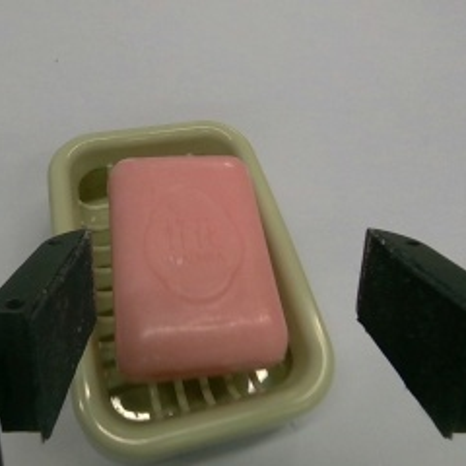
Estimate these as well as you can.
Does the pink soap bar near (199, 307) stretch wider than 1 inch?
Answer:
Yes
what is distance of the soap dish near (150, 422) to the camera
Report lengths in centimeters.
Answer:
12.5 centimeters
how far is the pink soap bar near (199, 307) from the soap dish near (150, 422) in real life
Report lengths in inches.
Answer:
1.5 inches
